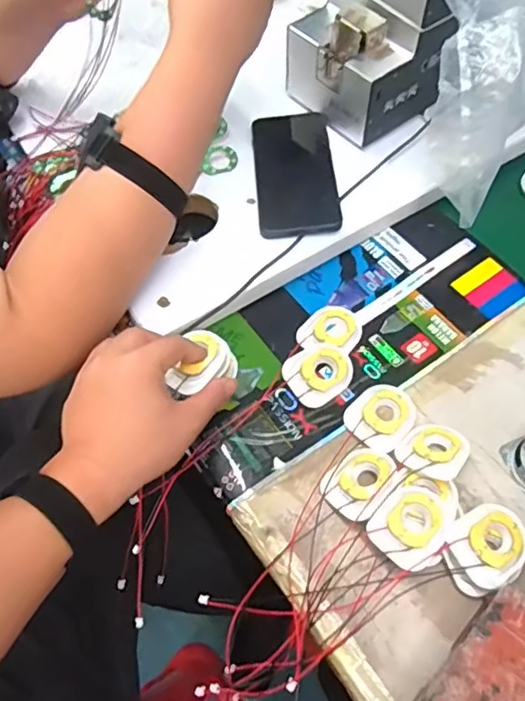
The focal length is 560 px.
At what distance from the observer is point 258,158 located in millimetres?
592

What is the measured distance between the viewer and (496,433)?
471 millimetres

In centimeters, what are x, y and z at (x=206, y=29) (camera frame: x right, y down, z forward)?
(-4.4, -24.9, 44.2)

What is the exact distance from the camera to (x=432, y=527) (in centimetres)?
41.1

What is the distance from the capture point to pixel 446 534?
408mm

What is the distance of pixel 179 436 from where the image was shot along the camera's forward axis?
1.336 feet

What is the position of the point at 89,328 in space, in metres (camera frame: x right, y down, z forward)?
(-0.146, -0.018, 0.473)

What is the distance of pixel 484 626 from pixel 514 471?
0.133m

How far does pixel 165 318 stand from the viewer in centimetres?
50.0

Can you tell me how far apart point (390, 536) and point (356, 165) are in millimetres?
367

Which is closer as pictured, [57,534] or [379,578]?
[57,534]

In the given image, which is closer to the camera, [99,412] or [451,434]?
[99,412]

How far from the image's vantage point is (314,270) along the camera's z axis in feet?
1.833

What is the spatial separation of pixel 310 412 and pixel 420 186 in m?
0.267

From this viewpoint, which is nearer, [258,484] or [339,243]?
[258,484]

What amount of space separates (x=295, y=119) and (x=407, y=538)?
0.443 m

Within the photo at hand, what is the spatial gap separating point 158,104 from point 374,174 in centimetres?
23.6

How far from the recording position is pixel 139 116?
1.465 ft

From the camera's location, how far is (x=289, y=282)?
1.804 feet

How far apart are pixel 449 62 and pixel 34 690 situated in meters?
0.605

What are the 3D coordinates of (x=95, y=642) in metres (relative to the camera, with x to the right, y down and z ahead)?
(-0.141, 0.247, 0.468)

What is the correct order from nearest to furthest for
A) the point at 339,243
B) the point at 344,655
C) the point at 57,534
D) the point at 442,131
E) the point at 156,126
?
the point at 57,534
the point at 344,655
the point at 156,126
the point at 442,131
the point at 339,243

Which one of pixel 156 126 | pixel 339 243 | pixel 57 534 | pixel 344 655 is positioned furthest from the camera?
pixel 339 243
